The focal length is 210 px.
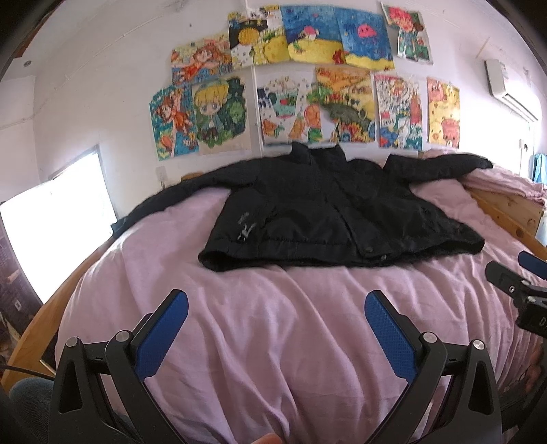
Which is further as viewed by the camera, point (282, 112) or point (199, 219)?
point (282, 112)

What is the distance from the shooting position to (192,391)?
14.0 cm

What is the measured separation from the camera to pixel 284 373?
0.521ft

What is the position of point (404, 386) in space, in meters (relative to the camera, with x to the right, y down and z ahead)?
(0.117, 0.142, 0.121)

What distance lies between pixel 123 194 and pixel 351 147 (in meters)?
1.319

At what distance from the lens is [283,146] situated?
0.881m

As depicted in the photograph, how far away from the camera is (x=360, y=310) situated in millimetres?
199

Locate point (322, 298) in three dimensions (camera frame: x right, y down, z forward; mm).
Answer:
(53, 76, 216)

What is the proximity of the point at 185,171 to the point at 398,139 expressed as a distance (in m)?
1.063

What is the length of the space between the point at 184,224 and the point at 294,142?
0.592m

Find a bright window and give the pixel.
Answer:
(51, 222)

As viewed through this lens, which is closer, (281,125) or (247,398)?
(247,398)

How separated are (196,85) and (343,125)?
2.304 feet

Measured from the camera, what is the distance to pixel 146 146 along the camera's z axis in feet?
2.948

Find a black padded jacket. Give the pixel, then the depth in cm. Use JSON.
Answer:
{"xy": [328, 212], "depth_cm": 35.6}

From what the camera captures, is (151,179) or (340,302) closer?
(340,302)

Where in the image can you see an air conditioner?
(509, 89)

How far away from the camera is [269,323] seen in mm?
197

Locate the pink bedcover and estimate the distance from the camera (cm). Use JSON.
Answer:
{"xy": [274, 324], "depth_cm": 19.6}

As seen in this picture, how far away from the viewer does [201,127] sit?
850 mm

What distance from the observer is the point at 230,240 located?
0.980ft
